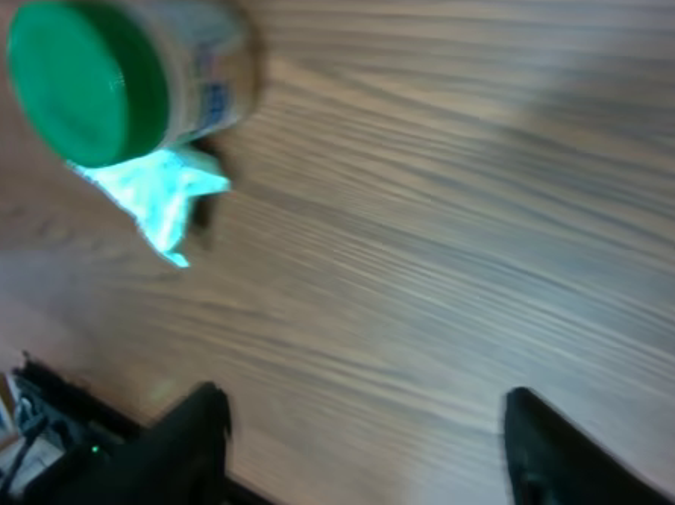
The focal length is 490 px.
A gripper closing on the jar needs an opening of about 63 mm.
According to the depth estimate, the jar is 185 mm from the camera.
